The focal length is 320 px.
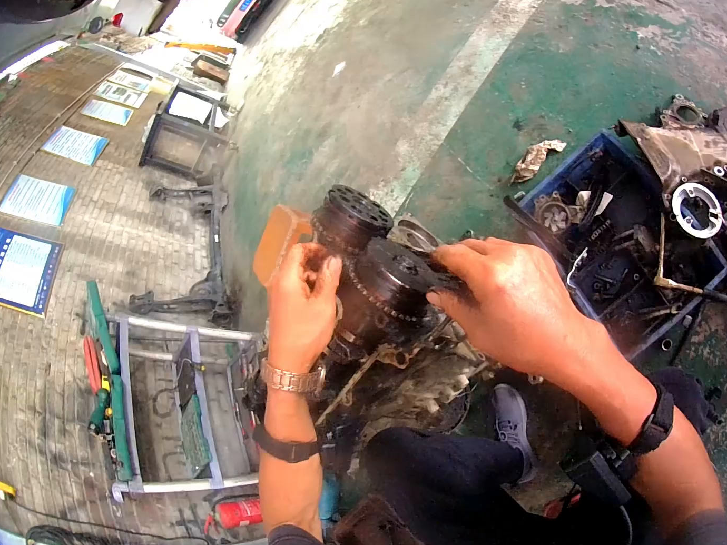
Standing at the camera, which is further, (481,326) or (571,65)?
(571,65)

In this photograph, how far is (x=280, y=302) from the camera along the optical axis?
0.284 m

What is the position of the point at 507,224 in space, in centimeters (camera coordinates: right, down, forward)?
(37.1, -12.5, 77.2)

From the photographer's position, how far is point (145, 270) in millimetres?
1767

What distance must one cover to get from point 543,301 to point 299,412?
24.4 cm

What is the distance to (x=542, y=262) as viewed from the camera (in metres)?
0.201

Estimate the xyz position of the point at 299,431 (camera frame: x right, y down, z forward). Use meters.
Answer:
(-0.069, 0.158, 0.295)

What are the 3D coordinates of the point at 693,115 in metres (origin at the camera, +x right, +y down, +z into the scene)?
(0.757, -0.383, 0.385)

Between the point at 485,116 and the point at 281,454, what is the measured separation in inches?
40.44

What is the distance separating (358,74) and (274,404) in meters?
1.710

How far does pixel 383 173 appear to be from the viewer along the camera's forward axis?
119.9 centimetres

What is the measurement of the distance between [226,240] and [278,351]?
2.281 m

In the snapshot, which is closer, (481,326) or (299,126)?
(481,326)

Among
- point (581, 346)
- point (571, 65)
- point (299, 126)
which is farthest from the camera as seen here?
point (299, 126)

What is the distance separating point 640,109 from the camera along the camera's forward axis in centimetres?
52.7

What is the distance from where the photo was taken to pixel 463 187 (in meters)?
0.913

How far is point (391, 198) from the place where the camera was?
1139 millimetres

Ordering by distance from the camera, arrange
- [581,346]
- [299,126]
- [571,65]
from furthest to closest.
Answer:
[299,126], [571,65], [581,346]

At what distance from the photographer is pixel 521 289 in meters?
0.187

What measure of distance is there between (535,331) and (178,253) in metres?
2.457

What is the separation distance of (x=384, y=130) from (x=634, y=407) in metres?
1.288

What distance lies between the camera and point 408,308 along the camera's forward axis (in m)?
0.293
